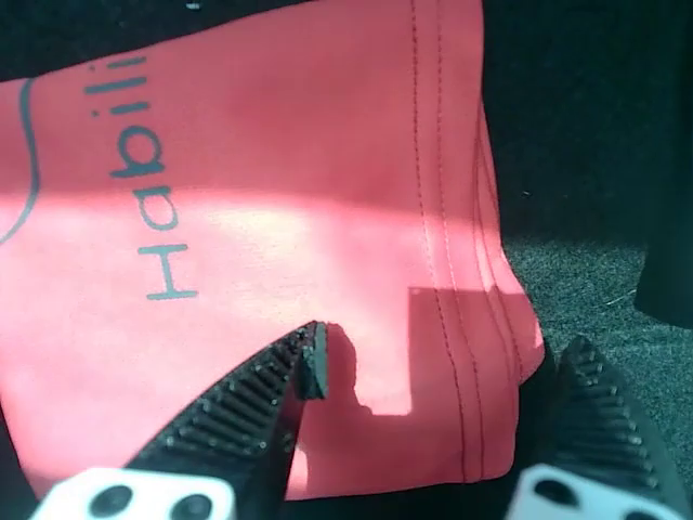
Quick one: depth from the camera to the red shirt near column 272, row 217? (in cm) around 14.0 centimetres
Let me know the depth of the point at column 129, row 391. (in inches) around 6.0 inches
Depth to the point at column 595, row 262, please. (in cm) around 16.0 centimetres
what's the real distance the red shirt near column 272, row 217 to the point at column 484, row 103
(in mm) around 72 millimetres
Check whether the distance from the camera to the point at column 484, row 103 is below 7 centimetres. no
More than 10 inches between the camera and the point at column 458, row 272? no
